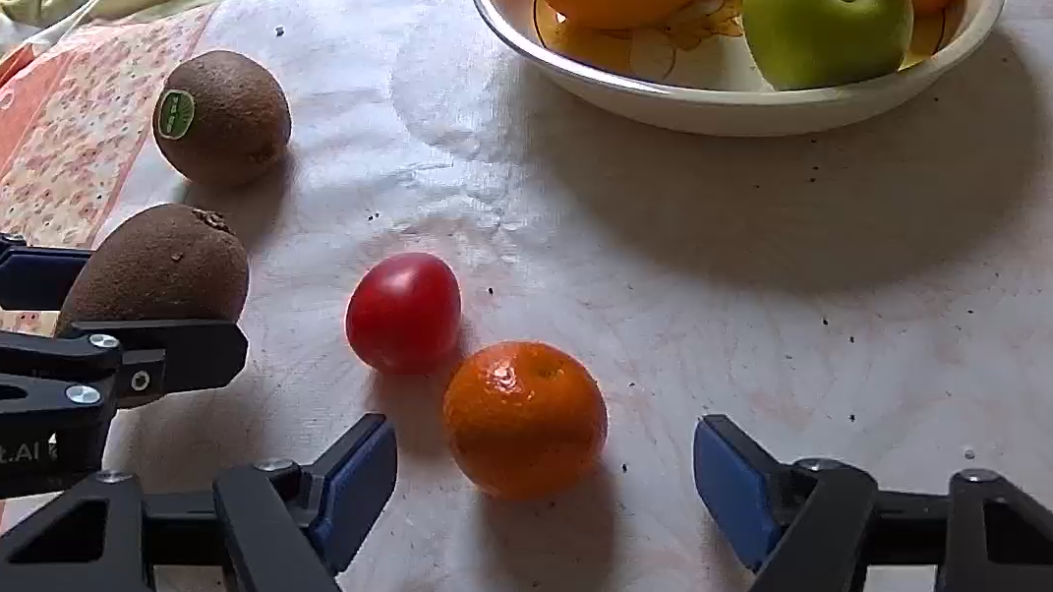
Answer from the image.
Input: width check, the small glossy red tomato seen at <403, 312> vs 60mm: is it wider
Reply YES or NO.
Output: NO
Input: Compare the depth of the small round orange mandarin seen at <525, 417> and the small glossy red tomato seen at <403, 312>. Which is farther?
Output: the small glossy red tomato
Input: Estimate the distance that separates the cream oval ceramic bowl seen at <736, 103> and the small glossy red tomato seen at <403, 312>.
Output: around 104mm
